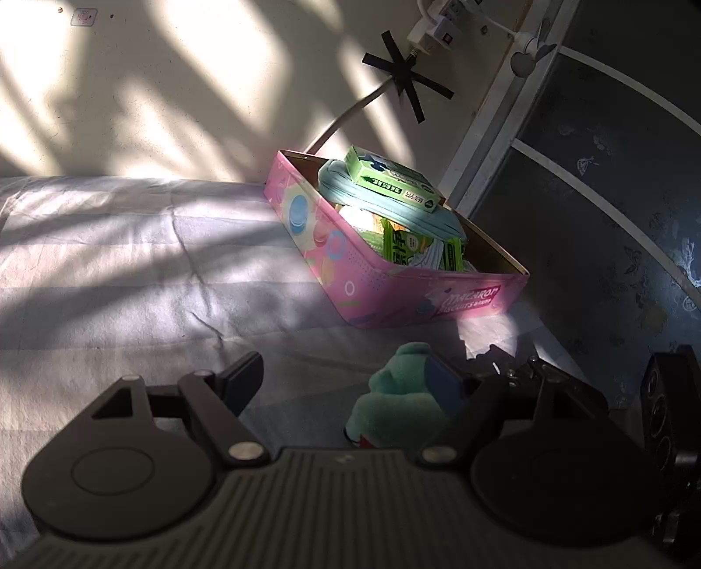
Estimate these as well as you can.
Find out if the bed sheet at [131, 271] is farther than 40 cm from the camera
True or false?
false
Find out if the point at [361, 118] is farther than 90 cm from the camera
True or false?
false
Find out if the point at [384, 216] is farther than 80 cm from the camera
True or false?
false
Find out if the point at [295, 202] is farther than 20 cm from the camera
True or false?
true
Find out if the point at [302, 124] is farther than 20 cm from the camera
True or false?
true
